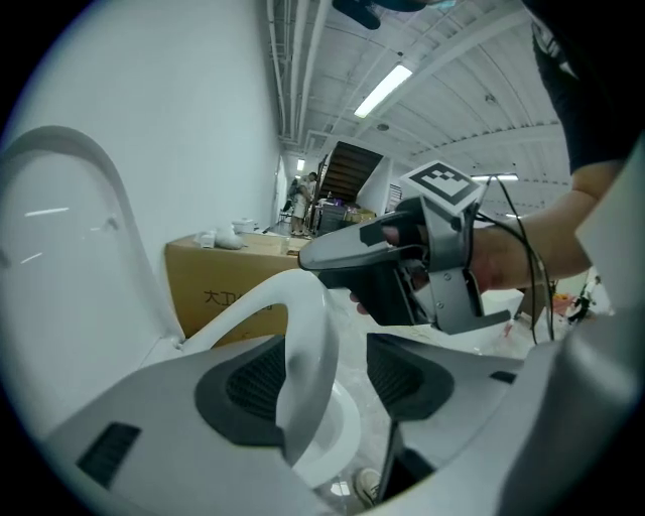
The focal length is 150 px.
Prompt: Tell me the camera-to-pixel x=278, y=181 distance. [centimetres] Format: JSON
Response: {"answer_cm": 403.9}

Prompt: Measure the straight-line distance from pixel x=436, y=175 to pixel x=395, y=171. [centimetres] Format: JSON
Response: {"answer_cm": 467.8}

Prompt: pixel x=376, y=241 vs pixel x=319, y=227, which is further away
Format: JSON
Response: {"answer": "pixel x=319, y=227"}

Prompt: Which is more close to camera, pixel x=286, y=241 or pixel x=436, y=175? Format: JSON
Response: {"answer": "pixel x=436, y=175"}

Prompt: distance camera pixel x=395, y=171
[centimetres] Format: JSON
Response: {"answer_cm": 369.4}

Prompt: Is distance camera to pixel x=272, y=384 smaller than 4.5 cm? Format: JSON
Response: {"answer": false}

